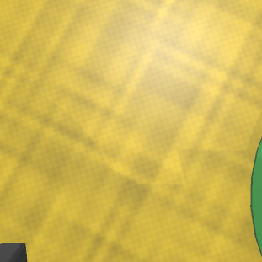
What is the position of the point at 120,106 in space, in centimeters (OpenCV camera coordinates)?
(-0.3, -0.7, 14.4)

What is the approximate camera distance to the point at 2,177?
0.145 m

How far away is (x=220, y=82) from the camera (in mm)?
141

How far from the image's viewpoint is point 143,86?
14.4 cm

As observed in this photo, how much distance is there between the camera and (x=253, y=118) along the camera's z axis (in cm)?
13.8

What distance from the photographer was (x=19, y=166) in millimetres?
145

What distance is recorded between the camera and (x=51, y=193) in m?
0.142

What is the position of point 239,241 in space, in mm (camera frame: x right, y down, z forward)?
(30, 31, 134)

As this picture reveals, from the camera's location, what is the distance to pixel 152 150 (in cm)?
14.1

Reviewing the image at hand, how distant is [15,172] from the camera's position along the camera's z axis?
145 millimetres

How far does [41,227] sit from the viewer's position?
0.464 ft
